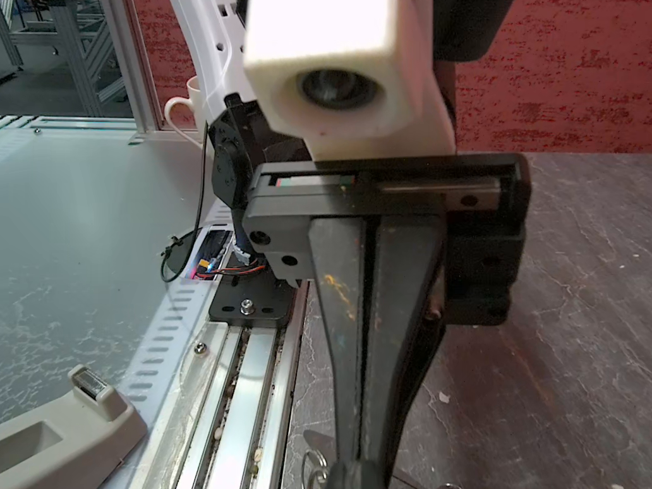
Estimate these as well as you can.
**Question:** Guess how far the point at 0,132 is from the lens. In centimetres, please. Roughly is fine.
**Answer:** 72 centimetres

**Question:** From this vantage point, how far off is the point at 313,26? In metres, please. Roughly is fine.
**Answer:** 0.08 metres

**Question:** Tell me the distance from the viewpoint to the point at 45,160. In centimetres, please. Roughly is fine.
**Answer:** 63 centimetres

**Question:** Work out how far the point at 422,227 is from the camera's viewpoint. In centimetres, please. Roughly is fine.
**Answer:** 13 centimetres

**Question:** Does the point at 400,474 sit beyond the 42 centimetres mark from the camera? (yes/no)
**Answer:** No

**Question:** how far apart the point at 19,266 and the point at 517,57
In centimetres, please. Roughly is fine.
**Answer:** 67 centimetres

